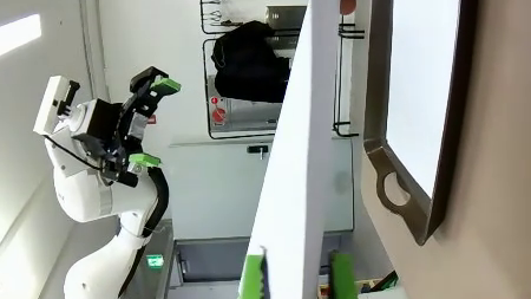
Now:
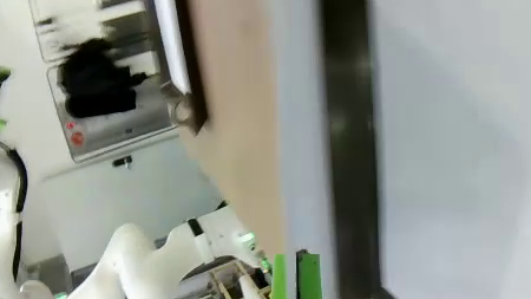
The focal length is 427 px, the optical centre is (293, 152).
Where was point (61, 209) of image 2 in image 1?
[183, 180]
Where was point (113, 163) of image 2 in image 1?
[248, 149]
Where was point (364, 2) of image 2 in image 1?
out of view
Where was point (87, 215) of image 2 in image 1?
[207, 193]
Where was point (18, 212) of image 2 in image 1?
[144, 235]
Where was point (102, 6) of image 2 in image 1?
out of view
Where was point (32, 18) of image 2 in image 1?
out of view
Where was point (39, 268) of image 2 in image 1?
hidden
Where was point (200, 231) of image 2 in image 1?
out of view
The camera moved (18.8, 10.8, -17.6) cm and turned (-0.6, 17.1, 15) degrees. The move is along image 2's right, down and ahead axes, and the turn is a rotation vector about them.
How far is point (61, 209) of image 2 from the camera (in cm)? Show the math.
Same point in image 1: (183, 180)
Lens distortion: too large to triangulate
Estimated depth ≈ 438.6 cm
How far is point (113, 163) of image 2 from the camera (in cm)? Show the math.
Same point in image 1: (248, 149)
Lens distortion: too large to triangulate
Estimated depth ≈ 449.6 cm
